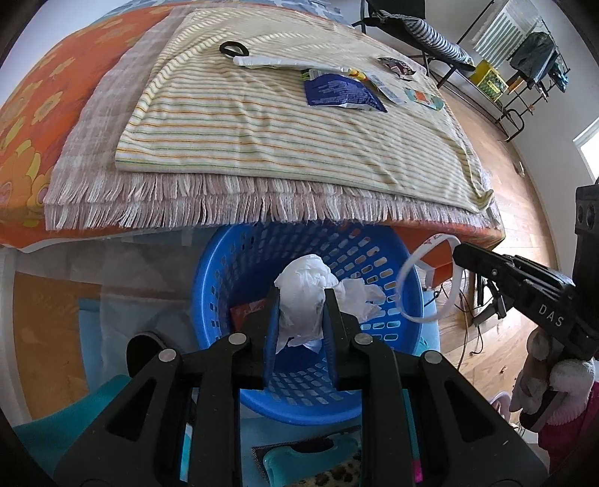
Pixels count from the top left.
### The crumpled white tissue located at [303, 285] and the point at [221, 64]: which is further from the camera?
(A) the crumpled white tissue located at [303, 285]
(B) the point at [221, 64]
B

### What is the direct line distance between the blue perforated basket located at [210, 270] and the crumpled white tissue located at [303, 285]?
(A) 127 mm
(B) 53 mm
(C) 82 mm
A

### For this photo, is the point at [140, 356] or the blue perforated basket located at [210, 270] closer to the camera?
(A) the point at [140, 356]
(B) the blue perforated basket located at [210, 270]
B

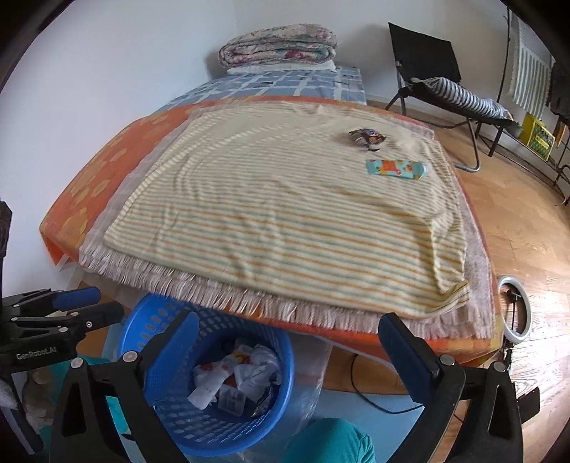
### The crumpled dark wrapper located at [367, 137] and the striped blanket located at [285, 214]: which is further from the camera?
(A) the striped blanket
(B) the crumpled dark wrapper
B

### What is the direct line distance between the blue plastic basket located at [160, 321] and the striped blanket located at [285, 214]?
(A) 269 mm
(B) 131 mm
A

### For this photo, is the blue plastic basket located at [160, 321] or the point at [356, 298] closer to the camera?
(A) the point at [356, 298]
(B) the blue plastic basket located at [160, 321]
A

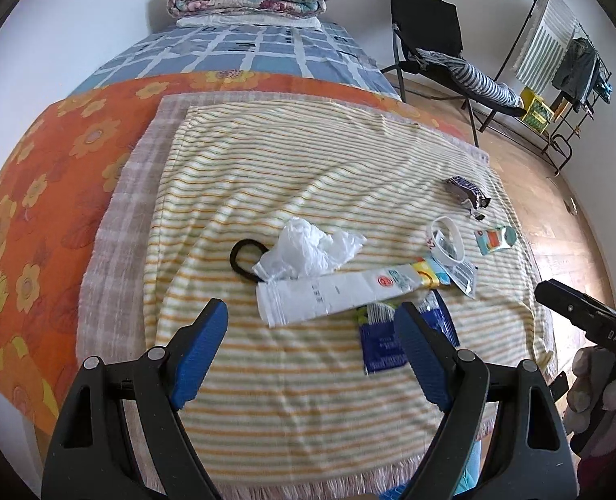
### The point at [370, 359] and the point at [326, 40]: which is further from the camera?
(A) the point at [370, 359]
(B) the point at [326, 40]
B

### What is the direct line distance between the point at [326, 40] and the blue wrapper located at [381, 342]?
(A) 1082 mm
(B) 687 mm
A

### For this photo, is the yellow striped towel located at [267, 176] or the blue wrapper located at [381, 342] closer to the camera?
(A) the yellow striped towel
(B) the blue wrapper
B

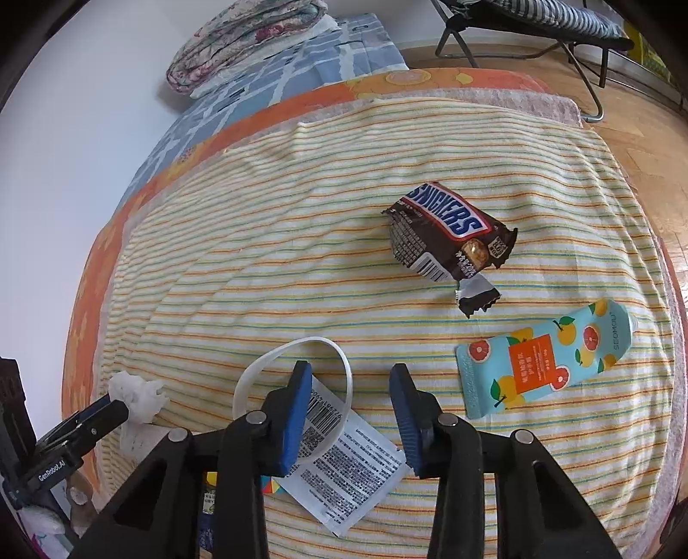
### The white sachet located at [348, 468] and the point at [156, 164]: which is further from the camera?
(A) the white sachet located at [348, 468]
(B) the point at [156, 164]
B

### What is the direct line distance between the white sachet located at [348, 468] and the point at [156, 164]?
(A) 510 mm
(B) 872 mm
B

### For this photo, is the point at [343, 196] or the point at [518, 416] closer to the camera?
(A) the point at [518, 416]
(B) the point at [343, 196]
A

